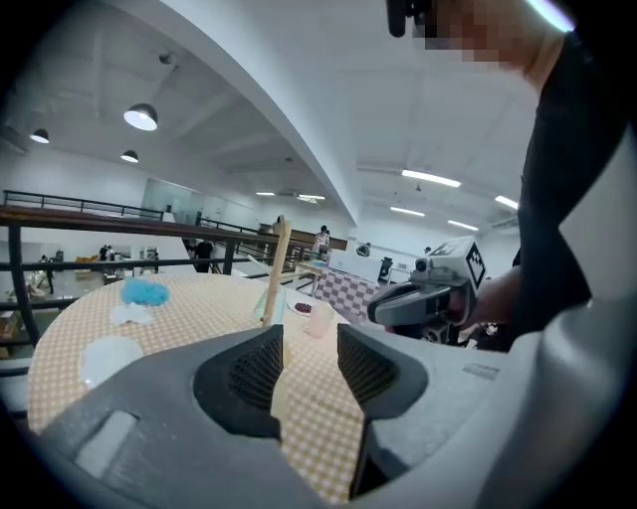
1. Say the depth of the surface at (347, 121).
It's roughly 95.8 in from the lens.
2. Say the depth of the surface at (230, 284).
It's roughly 27.3 in from the lens.
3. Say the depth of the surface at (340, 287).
It's roughly 63.2 in from the lens.
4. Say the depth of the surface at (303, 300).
It's roughly 28.9 in from the lens.
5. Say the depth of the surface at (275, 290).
It's roughly 12.6 in from the lens.
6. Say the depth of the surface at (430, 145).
It's roughly 89.4 in from the lens.
